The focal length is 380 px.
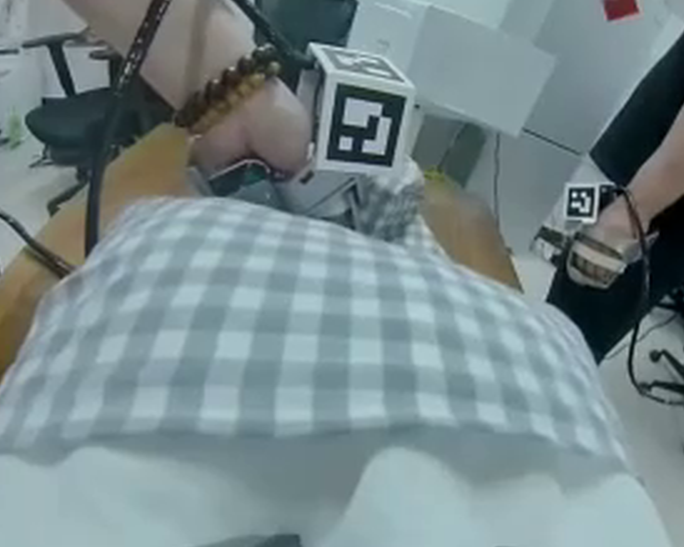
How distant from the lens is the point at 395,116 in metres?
0.26

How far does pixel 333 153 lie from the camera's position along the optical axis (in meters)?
0.27

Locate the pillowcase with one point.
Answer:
(278, 340)

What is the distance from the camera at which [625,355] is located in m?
1.66

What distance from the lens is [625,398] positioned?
142.4 centimetres

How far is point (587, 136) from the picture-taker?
1.66 meters
